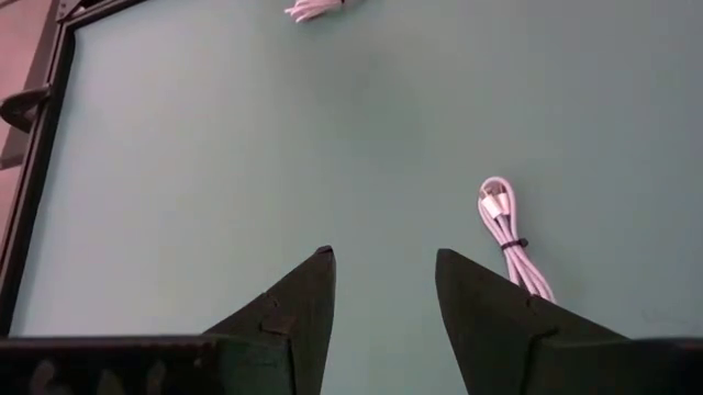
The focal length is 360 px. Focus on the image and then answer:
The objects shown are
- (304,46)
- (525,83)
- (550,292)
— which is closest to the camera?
(550,292)

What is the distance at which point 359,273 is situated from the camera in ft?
1.021

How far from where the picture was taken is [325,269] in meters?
0.089

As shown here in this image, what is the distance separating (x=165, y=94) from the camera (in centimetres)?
47.7

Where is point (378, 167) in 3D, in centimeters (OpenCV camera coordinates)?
(2.3, -3.3, 34.7)

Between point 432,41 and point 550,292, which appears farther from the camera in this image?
point 432,41

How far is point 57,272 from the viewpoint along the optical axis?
0.411 meters

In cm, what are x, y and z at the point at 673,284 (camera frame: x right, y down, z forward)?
(22.3, 5.8, 24.5)

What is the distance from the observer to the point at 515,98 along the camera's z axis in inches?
13.19

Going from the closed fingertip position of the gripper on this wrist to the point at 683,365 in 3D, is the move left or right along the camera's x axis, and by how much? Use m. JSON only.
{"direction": "right", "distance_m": 0.023}

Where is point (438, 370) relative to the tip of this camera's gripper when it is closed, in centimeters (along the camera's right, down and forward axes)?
(5.2, 10.6, 15.2)

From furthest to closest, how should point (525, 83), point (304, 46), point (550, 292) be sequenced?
1. point (304, 46)
2. point (525, 83)
3. point (550, 292)

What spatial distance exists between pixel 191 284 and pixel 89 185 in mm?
228

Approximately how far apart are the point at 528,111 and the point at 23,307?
58.2 centimetres

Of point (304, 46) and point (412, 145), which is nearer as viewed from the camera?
point (412, 145)

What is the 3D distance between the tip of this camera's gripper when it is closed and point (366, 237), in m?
0.214

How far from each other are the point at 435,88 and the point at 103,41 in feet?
1.815

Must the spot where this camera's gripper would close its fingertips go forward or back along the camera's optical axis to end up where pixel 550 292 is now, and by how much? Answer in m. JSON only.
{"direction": "forward", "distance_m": 0.141}

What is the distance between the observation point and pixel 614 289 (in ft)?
0.833

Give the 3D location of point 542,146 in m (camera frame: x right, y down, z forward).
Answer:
(0.165, -0.048, 0.311)

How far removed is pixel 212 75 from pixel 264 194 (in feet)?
0.677

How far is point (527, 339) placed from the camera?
0.060 metres

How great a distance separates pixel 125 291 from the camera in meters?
0.373

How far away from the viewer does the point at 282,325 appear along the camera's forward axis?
2.38 inches

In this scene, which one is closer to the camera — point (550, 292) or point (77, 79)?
point (550, 292)

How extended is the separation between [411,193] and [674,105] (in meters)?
0.227

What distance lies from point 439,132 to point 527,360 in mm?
303
